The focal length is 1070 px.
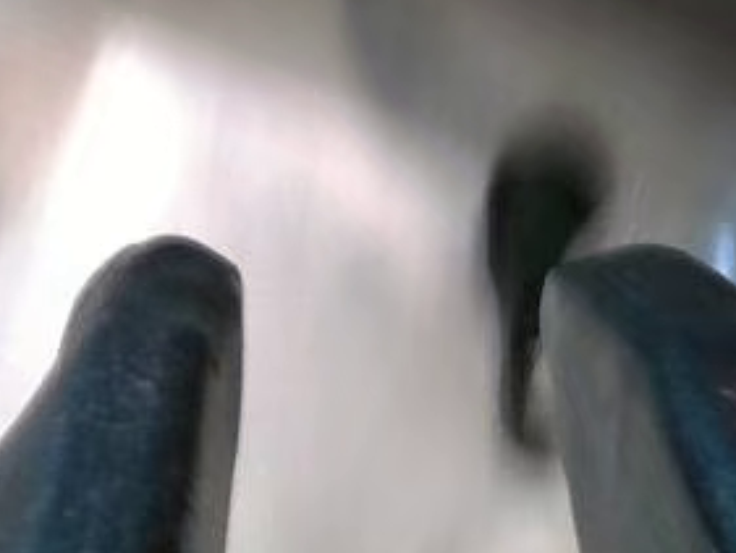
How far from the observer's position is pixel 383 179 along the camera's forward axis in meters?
0.603

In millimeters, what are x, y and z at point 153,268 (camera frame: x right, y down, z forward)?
(-17, -1, 84)

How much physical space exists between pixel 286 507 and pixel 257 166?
7.58 inches

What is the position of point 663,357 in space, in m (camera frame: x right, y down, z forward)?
(0.020, 0.005, 0.074)

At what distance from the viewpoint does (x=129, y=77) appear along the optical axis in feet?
1.987

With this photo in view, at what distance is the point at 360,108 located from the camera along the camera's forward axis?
0.605 meters

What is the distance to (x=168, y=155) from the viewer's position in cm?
60.1

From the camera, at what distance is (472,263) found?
602mm

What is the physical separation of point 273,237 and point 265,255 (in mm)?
11

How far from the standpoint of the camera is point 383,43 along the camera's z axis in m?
0.608

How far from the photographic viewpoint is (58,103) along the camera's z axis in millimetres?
605

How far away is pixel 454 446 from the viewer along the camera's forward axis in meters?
0.599

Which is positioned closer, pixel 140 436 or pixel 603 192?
pixel 140 436

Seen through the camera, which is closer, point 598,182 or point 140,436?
point 140,436

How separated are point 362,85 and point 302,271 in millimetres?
112

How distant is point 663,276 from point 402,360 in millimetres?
513

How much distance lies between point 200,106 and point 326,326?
145mm

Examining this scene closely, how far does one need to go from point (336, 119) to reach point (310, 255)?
0.260ft

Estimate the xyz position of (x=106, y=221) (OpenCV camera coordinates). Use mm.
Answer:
(-149, -32, 599)

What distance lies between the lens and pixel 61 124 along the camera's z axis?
1.979 feet
